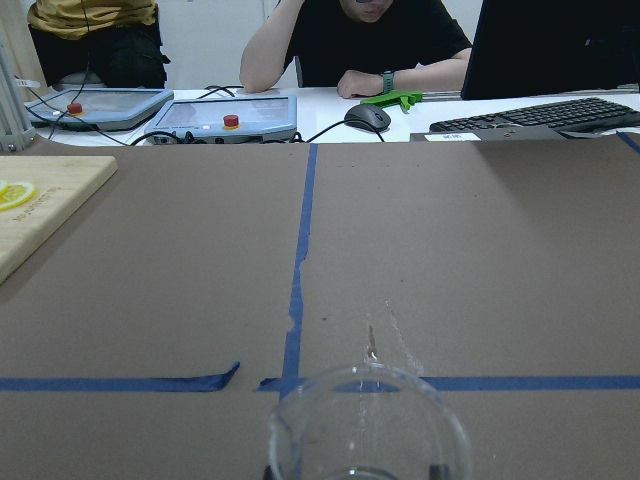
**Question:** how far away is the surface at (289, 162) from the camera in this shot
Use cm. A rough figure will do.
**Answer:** 56 centimetres

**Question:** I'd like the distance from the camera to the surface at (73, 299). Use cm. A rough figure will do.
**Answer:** 35 centimetres

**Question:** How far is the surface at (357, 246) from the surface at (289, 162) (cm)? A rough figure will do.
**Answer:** 20 centimetres

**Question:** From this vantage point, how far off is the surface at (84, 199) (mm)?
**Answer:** 479 millimetres

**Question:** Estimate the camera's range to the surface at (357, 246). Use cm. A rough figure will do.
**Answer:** 40 centimetres

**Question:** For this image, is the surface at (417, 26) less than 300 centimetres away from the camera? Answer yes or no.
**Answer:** Yes

